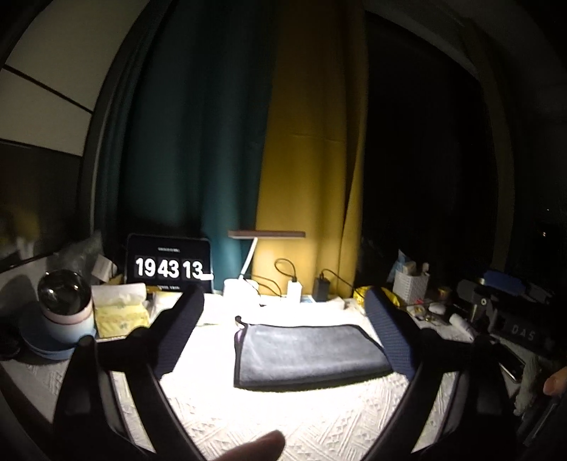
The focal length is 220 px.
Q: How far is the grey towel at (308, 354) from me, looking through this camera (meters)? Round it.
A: Approximately 0.39 meters.
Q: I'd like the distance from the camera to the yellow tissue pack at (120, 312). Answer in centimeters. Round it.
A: Approximately 32 centimeters.
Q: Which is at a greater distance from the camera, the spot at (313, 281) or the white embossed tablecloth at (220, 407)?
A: The spot at (313, 281).
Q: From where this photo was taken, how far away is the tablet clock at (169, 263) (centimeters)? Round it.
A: Approximately 53 centimeters.
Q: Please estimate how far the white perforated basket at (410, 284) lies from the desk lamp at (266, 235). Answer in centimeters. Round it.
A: Approximately 51 centimeters.
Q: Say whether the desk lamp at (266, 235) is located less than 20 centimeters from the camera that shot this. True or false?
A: False.
